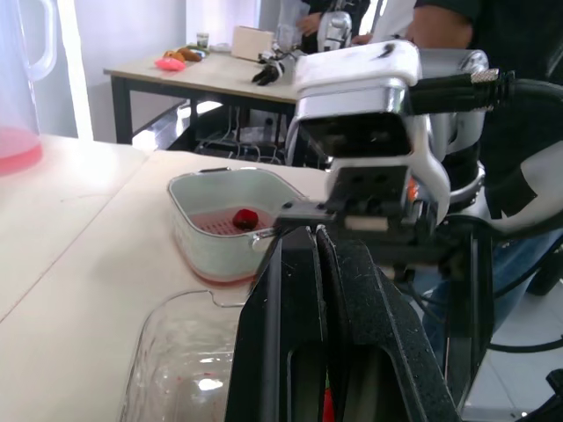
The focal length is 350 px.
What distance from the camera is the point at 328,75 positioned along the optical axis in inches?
4.77

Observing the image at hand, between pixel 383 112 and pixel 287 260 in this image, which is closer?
pixel 287 260

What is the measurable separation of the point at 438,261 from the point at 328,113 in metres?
0.094

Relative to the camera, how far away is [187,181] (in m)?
0.439

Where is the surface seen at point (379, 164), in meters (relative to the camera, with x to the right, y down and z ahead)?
(0.042, -0.019, 0.152)

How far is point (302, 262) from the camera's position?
7.1 centimetres

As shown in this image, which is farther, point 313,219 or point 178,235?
point 178,235

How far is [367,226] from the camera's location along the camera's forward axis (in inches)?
5.82

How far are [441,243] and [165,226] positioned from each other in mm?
372

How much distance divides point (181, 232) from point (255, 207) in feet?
0.477

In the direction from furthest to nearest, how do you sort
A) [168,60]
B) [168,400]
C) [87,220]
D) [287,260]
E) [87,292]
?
[168,60] → [87,220] → [87,292] → [168,400] → [287,260]

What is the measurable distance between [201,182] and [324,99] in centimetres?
35.3

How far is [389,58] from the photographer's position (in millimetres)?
115

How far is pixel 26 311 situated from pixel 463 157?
15.51 inches

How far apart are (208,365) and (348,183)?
0.216 m

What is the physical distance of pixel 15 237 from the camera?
0.401m

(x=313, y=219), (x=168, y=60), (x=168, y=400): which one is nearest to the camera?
(x=313, y=219)

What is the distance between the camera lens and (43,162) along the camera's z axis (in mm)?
572

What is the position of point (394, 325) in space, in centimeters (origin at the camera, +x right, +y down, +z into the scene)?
(1.9, 2.0, 6.0)

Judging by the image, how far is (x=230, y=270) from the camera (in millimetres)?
362

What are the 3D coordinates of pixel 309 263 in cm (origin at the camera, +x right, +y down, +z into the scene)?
(0.5, 1.1, 7.1)

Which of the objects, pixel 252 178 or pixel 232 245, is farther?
pixel 252 178

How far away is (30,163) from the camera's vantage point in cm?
55.0
